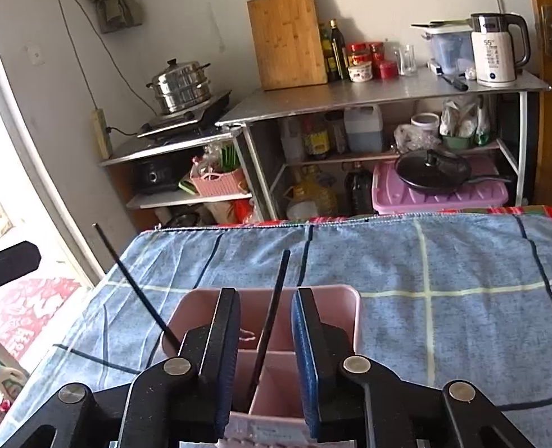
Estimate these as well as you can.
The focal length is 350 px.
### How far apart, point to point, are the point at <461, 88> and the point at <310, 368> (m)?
Looks like 1.10 m.

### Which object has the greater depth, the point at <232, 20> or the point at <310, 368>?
The point at <232, 20> is further away.

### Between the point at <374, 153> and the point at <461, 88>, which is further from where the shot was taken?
Farther: the point at <374, 153>

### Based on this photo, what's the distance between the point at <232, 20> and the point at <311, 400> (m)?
~1.66 m

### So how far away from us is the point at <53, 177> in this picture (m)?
The point at <53, 177> sits about 1.22 m away.

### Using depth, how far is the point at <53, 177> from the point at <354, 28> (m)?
Approximately 1.43 m.

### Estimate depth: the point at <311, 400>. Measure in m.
The depth is 0.07 m.

